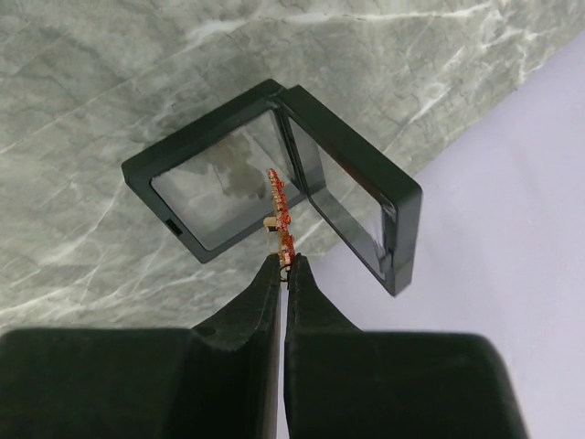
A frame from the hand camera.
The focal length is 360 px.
How do the raised lid at (366, 165) and the open black case at (196, 128) compare, which is closer to the camera?
raised lid

Using depth, how far is pixel (147, 21) from the raised lid at (366, 165)? I need it in cm. Leave out the unit.
7.9

How much more remote from the camera is pixel (233, 176) than pixel (137, 180)? I need it in cm. Leave out the unit.
2.2

How far apart are pixel (359, 83) and the brooch at (281, 213) in real space, point to point? I need it in cm. Leave out the unit.
7.9

Pixel (233, 176) and the open black case at (196, 128): distance? I need it in cm. Leave out the unit.
2.7

what's the real distance pixel (196, 254) to pixel (137, 180)
I need it in cm. Leave out the unit.
5.3

Please tell me the depth of the brooch at (281, 213) as seen from the camera. I need it in cm. Leave out the unit.
14.3

Depth to pixel (196, 254), please. I need it in cm. Leave out the unit.
17.4

